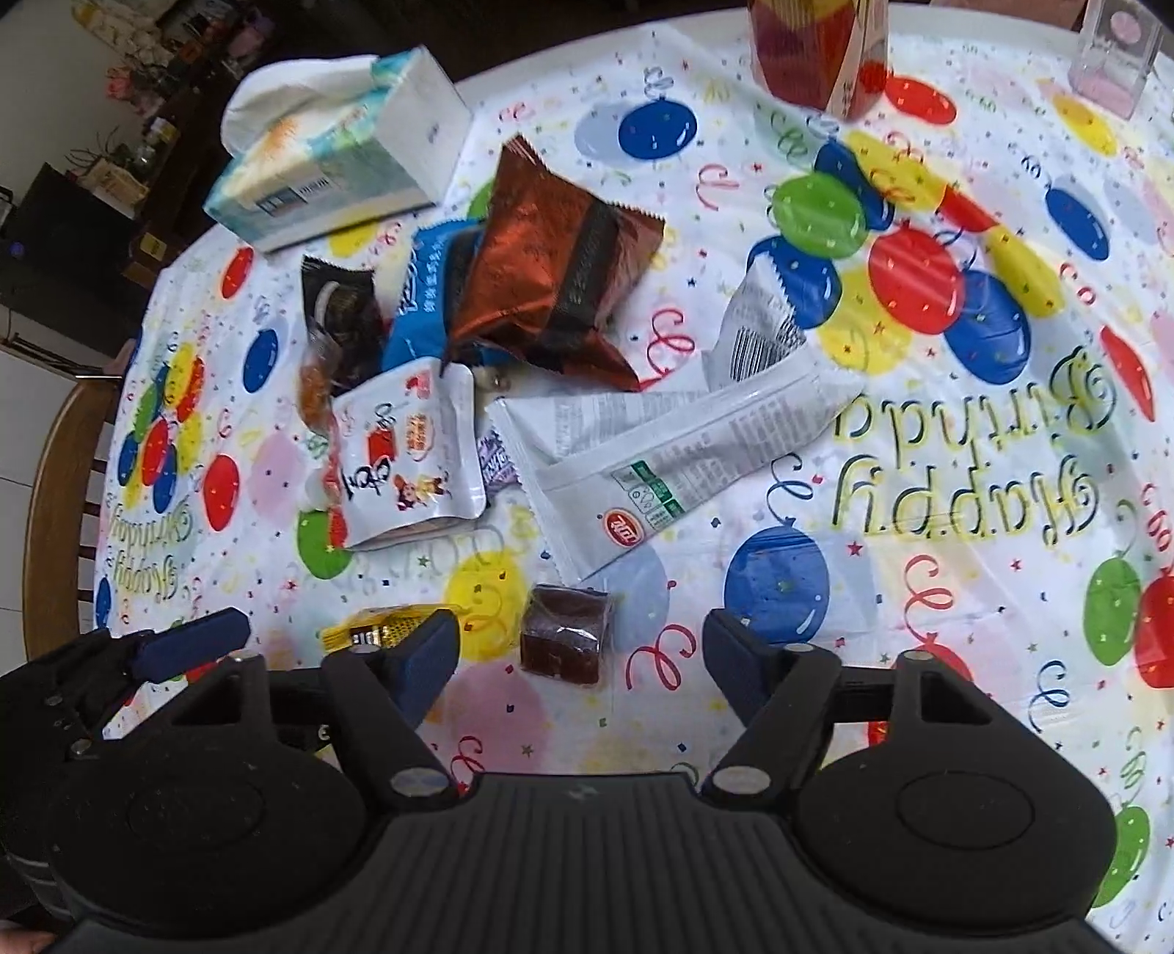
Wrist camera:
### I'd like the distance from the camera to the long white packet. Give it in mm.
178 millimetres

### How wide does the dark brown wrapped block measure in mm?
31 millimetres

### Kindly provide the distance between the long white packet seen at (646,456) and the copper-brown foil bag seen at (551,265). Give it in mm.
75 millimetres

